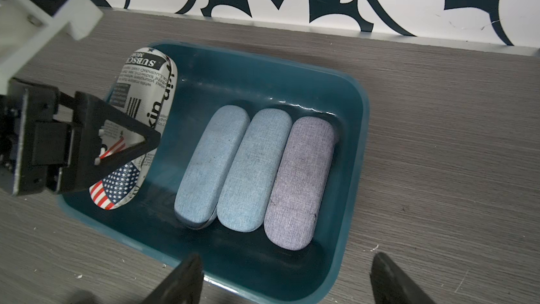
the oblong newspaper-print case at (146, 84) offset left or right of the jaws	158 mm left
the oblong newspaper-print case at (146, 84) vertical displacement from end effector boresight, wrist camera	32 mm up
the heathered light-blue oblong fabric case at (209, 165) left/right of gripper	Left
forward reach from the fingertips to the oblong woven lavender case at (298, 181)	143 mm
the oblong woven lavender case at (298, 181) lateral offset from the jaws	8 mm right
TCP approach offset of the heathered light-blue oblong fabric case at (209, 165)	174 mm
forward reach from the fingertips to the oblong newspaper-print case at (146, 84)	172 mm
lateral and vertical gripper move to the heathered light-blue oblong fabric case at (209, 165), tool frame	106 mm left, 66 mm down
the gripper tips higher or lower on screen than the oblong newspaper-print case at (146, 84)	Lower
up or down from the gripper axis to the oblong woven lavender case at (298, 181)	Down
